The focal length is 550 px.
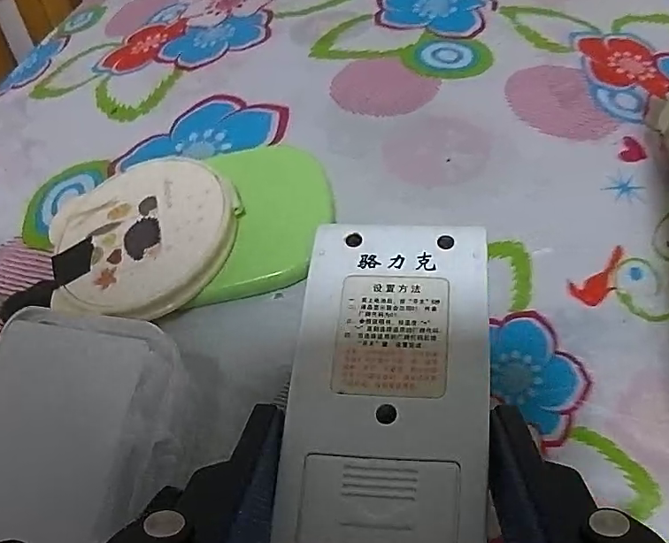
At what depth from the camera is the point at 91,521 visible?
0.097 m

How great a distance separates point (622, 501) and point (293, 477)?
0.091 metres

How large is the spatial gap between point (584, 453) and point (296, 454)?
0.275 ft

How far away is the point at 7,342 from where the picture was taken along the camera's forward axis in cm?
12.7

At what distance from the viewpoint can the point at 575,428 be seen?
0.140 m

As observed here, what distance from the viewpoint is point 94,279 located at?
0.180 meters

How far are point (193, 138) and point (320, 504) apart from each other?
0.195 meters

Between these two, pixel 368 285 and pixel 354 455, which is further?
pixel 368 285

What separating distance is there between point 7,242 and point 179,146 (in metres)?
0.096

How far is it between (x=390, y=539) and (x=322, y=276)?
6.3 cm

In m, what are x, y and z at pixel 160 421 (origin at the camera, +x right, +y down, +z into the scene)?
(-0.040, 0.034, 0.117)

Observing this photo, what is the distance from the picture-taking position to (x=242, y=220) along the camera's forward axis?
0.201m

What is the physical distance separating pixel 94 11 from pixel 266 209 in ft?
1.079

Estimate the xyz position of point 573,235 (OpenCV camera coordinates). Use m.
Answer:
(0.086, -0.013, 0.184)

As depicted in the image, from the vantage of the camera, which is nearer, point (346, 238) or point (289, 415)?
point (289, 415)

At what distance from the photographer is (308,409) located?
0.370ft

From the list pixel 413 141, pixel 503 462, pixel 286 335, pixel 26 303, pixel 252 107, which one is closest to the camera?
pixel 503 462

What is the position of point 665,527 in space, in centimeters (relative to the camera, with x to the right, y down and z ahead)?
(8.9, 7.0, 11.7)

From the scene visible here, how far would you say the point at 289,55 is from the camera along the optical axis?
0.944ft

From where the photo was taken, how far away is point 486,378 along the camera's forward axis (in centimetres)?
11.1

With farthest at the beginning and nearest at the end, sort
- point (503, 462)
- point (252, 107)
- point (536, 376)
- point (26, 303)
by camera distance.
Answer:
point (252, 107), point (26, 303), point (536, 376), point (503, 462)

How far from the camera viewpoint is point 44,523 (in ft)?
0.321
